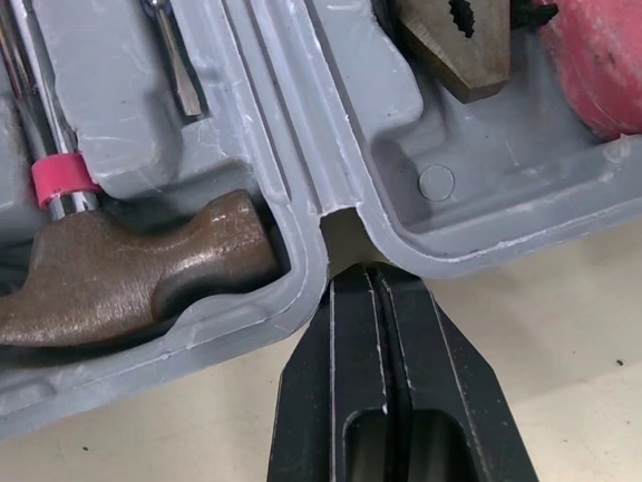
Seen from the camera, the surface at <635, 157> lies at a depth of 81 mm.
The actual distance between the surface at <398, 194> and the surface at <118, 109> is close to 61 mm.
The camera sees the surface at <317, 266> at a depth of 82 mm.
